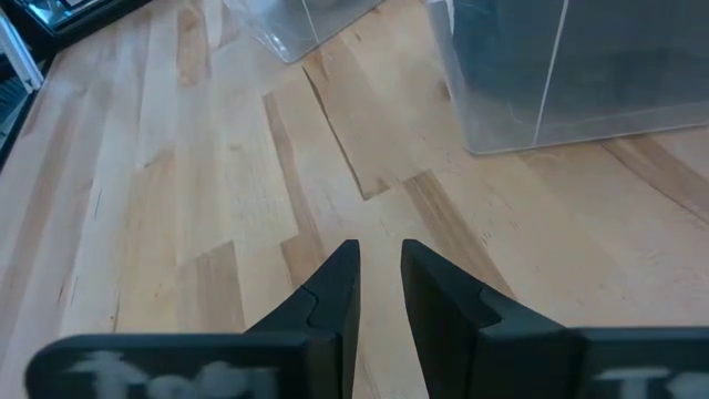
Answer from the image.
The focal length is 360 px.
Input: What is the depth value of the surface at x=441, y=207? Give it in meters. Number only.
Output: 0.199
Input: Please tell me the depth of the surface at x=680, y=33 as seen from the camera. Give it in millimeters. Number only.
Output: 145
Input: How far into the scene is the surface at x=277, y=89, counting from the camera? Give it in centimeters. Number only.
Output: 31.8
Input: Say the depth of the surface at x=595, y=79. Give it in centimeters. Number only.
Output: 17.2
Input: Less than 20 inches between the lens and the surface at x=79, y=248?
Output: yes
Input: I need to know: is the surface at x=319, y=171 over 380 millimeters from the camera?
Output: no
